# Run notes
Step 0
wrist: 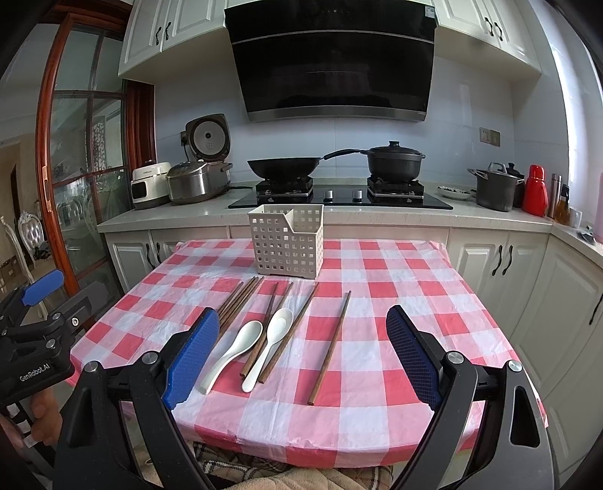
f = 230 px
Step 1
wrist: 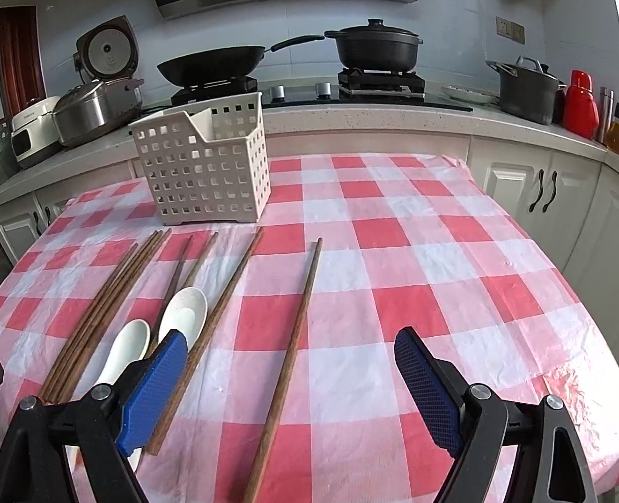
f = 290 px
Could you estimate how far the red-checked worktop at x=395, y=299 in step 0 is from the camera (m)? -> Estimated at 0.42 m.
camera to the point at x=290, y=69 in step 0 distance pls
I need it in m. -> Somewhere near 0.82 m.
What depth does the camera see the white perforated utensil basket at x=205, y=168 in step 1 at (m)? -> Its depth is about 0.31 m.
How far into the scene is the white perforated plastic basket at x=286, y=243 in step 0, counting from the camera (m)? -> I'd say 0.49 m.
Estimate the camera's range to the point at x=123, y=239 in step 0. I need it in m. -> The point at x=123, y=239 in step 0 sits about 0.86 m away.
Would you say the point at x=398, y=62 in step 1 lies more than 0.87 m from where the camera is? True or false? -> false
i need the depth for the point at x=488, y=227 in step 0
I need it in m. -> Close to 0.62 m.
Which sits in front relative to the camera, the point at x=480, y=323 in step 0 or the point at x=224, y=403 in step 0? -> The nearer one is the point at x=224, y=403 in step 0.
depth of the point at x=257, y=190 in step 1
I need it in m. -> Somewhere near 0.34 m.
